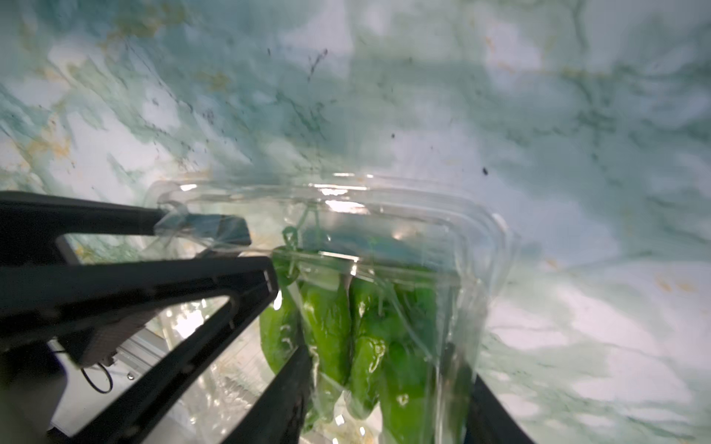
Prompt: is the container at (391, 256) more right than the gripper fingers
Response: yes

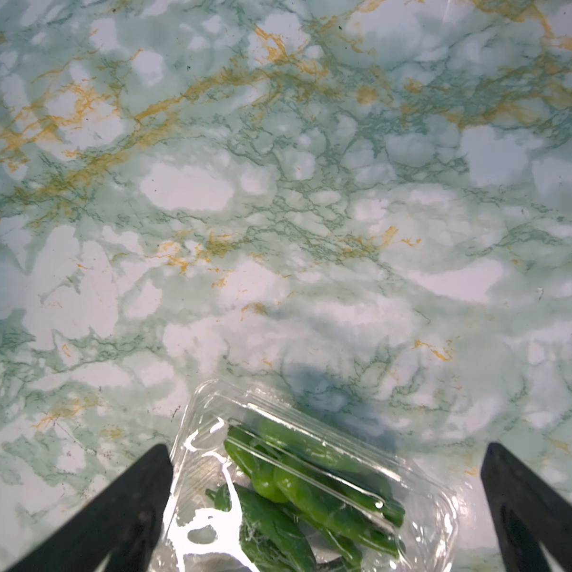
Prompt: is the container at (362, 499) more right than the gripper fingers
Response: yes

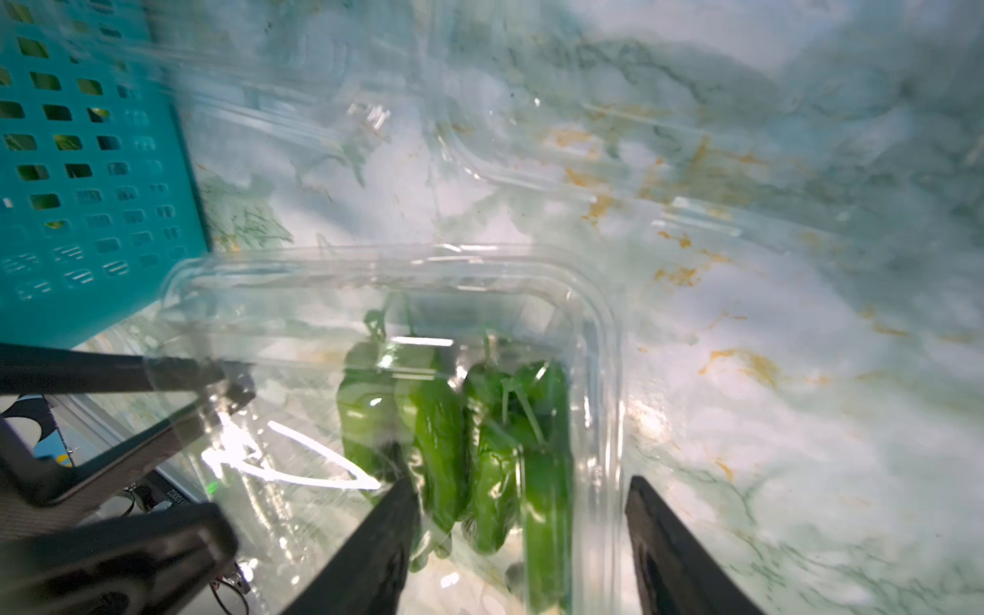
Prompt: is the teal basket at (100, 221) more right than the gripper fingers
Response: no

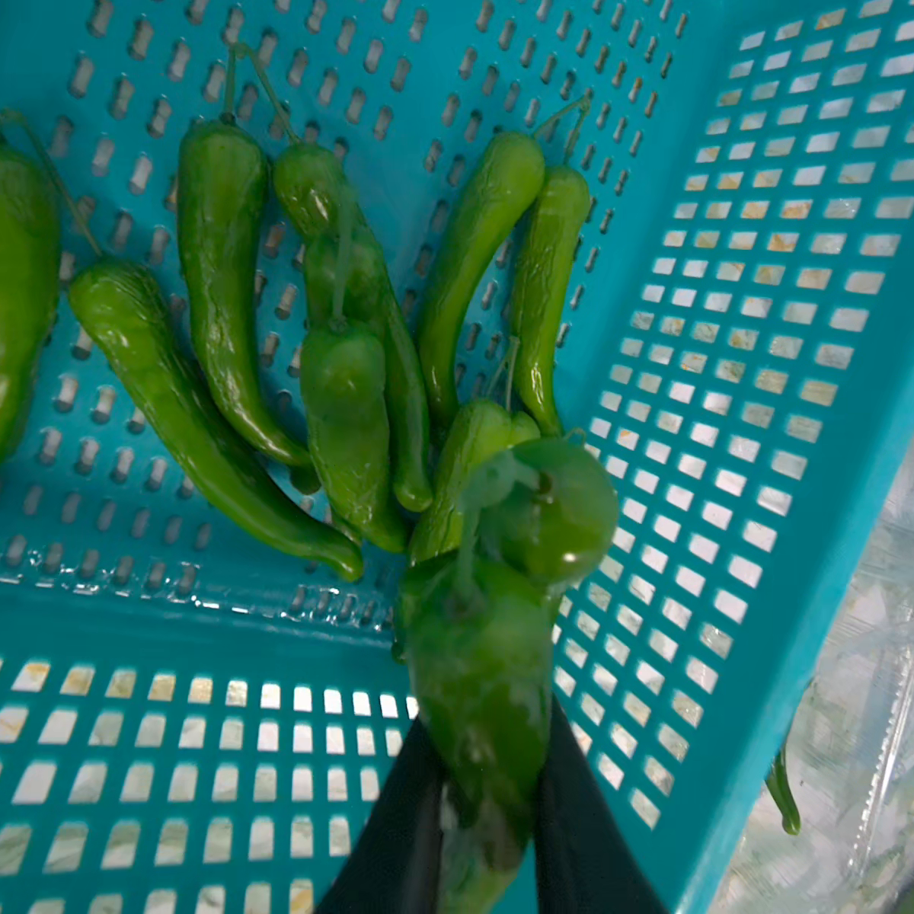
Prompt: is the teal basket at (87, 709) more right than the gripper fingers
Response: no

